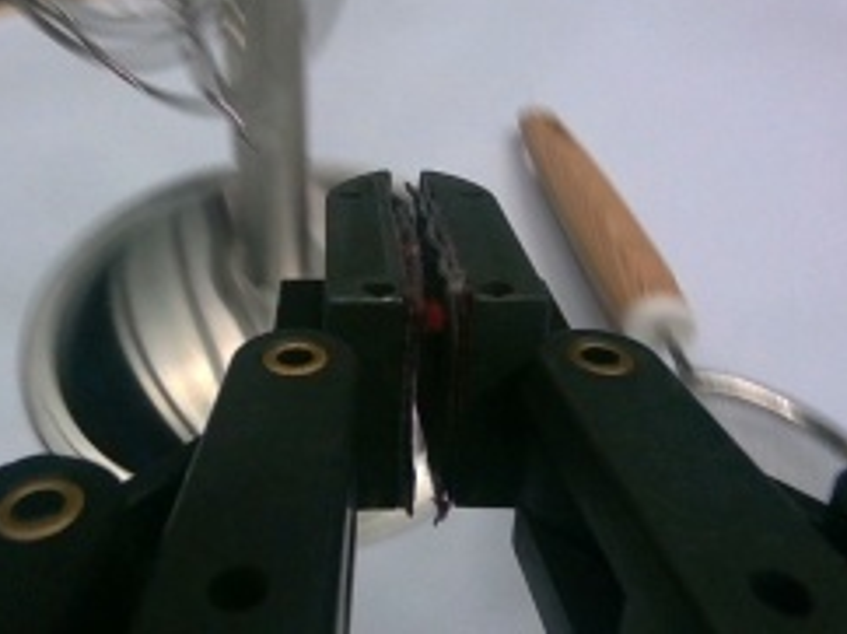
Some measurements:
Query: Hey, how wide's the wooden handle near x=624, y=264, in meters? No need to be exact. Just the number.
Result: 0.02
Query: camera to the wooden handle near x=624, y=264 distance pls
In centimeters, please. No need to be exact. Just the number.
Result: 22
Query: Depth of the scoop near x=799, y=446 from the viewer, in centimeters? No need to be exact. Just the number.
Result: 19
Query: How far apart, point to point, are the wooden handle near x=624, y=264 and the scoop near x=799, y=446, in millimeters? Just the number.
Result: 63
